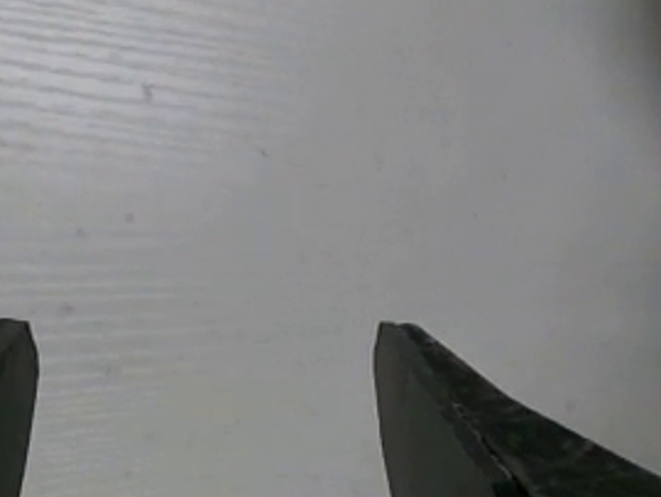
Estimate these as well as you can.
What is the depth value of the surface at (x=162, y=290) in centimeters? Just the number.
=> 25.4
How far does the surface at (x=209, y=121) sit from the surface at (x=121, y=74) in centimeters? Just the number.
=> 2.9
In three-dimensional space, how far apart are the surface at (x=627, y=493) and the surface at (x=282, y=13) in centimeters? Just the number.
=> 22.3
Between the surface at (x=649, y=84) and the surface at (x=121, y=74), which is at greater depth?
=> surface at (x=649, y=84)
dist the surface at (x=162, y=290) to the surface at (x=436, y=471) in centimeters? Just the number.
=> 15.8
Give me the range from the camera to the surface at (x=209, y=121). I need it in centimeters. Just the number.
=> 26.5
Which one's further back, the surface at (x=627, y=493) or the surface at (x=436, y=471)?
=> surface at (x=436, y=471)
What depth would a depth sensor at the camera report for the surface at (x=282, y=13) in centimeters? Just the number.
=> 28.3
